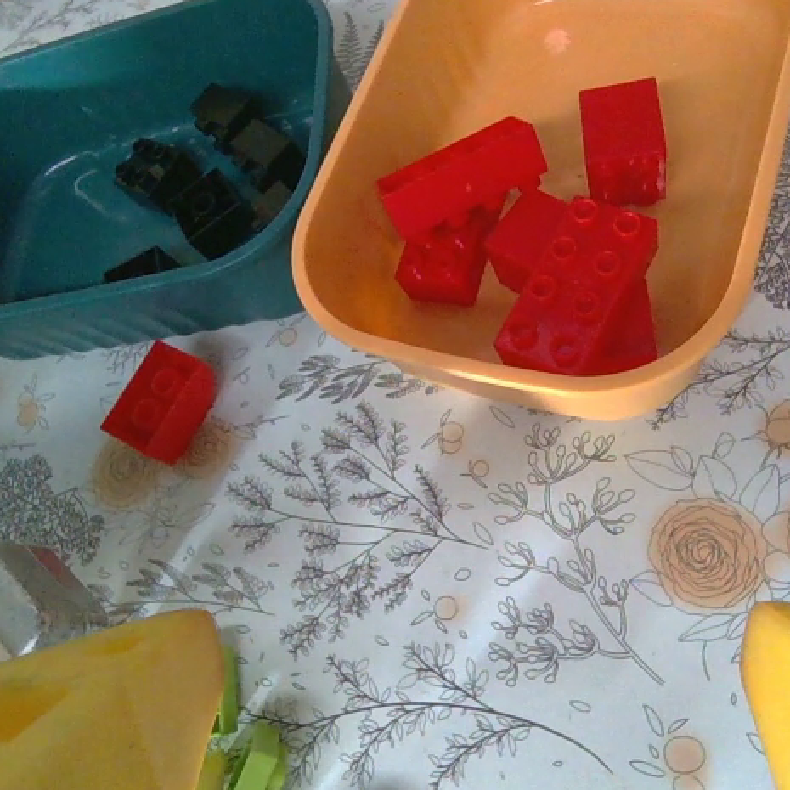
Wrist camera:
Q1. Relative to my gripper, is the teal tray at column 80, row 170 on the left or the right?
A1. left

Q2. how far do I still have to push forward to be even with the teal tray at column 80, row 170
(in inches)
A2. 13.7 in

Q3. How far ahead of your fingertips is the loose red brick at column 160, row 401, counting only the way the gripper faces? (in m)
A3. 0.197 m

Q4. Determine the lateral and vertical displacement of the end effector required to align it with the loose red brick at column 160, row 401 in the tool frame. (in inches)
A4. 5.5 in to the left; 2.3 in down

